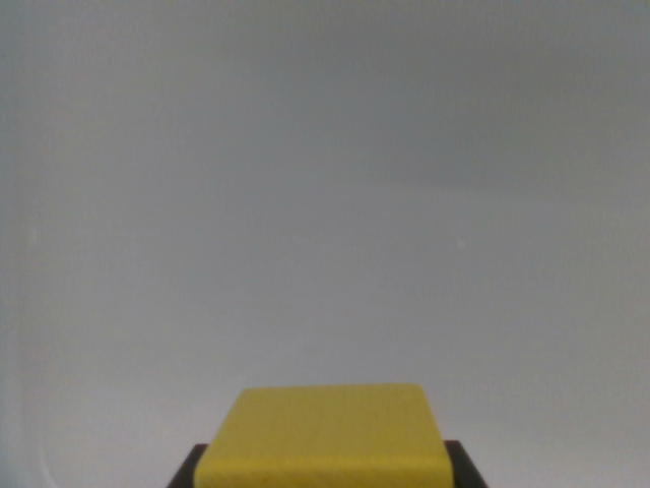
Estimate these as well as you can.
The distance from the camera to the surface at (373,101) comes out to 33 centimetres.
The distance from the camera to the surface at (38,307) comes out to 36 centimetres.
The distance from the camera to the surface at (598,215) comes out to 33 centimetres.
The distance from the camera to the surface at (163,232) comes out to 35 centimetres.
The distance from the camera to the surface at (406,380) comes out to 35 centimetres.
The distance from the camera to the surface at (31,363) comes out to 36 centimetres.
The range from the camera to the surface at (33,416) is 36 centimetres.
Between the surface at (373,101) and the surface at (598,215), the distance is 13 centimetres.
